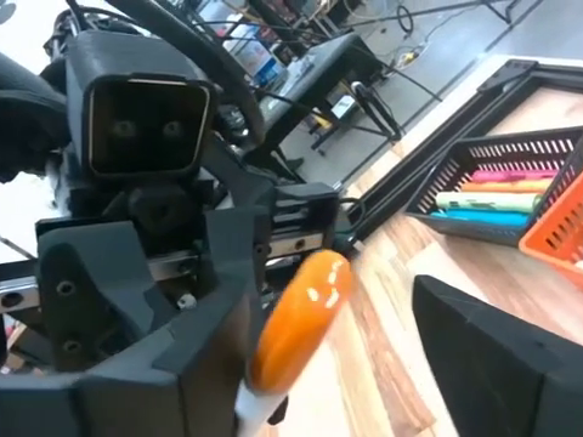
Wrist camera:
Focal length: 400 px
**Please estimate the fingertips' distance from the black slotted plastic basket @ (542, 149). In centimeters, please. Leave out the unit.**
35.1

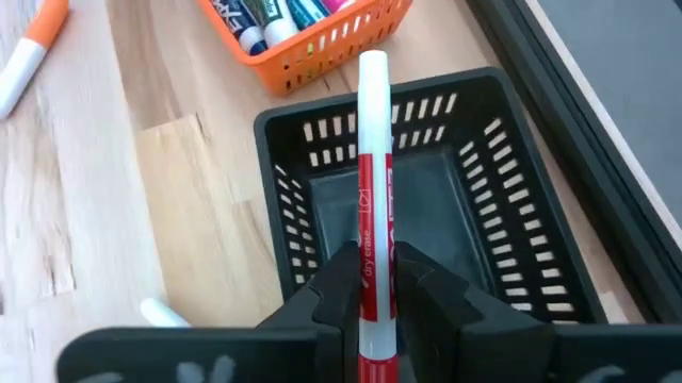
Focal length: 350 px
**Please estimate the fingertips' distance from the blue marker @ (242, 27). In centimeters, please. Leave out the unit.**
15.8

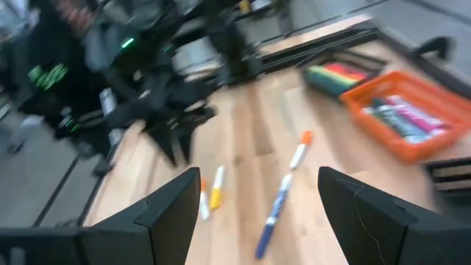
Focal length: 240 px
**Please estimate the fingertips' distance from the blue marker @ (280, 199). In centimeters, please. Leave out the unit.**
27.6

